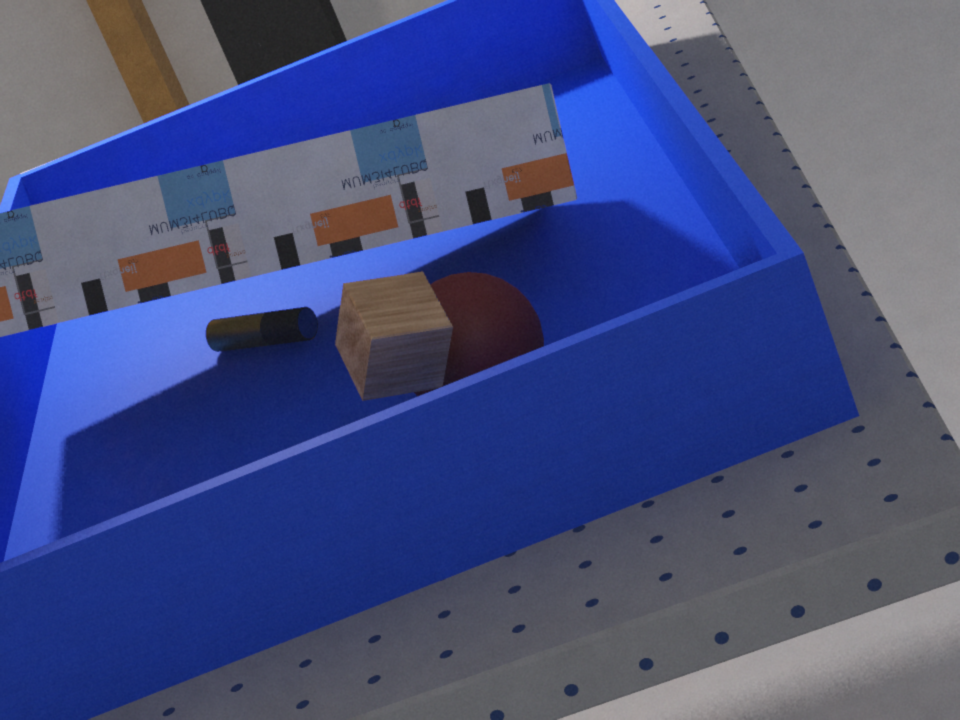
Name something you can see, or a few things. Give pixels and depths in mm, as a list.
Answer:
- battery (262, 329): 1129 mm

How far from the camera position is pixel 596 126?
1.262 meters

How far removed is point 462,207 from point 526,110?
54 mm

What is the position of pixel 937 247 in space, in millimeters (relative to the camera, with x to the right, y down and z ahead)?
(613, -151, 2811)

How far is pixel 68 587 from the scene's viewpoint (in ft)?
2.724

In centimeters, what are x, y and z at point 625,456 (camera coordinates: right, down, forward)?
(5.8, 3.8, 83.4)

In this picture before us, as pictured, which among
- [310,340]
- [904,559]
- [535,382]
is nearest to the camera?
[904,559]

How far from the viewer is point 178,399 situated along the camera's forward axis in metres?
1.122

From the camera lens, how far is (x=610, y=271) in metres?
1.056

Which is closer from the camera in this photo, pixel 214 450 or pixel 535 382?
pixel 535 382

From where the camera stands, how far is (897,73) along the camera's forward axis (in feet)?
11.299

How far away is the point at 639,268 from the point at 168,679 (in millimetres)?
333

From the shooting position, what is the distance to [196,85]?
4092 millimetres

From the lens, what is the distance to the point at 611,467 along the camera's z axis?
83.6cm

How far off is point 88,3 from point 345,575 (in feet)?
10.526

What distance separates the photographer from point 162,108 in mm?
3975

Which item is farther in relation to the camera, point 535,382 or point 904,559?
point 535,382

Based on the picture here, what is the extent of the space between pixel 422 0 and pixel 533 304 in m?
3.153
